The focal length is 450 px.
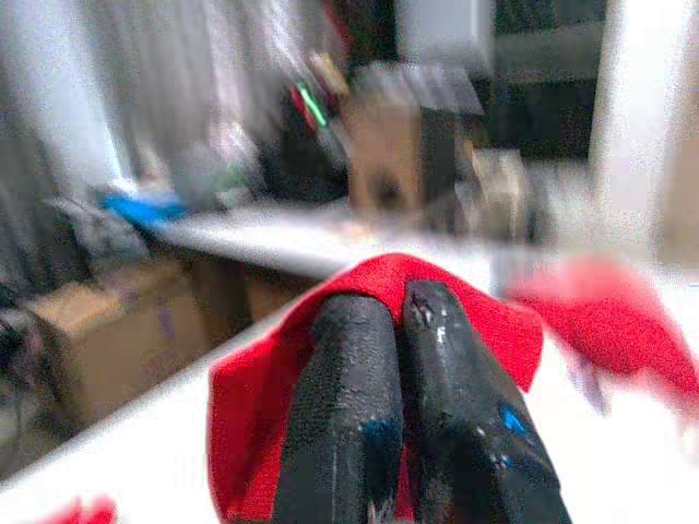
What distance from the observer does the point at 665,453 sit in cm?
38.9

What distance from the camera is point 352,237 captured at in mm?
1032

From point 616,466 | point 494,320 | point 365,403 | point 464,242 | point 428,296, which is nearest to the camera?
point 365,403

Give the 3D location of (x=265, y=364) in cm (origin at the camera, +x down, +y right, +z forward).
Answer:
(2.4, -2.0, 10.5)

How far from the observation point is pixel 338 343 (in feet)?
0.227

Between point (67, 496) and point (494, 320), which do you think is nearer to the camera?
point (494, 320)

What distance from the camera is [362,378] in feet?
0.205

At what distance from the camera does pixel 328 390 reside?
6.2 cm

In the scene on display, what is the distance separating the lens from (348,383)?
0.062 m

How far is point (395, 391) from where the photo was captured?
0.064 m

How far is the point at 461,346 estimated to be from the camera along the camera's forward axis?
0.231 feet

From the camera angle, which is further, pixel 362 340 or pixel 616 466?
pixel 616 466

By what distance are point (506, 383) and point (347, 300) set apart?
3.0 centimetres

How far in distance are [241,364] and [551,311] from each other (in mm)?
509

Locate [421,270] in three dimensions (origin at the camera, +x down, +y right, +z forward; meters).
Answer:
(0.002, 0.016, 0.106)

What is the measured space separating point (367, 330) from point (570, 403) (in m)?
0.442

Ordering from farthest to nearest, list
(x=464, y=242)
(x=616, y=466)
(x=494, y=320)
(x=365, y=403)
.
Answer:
1. (x=464, y=242)
2. (x=616, y=466)
3. (x=494, y=320)
4. (x=365, y=403)

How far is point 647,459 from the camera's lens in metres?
0.389

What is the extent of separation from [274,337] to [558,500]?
0.215 feet

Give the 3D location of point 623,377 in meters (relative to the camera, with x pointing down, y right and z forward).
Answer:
(0.127, 0.296, 0.488)

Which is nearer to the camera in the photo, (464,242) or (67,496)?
(67,496)

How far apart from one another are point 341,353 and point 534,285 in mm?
559
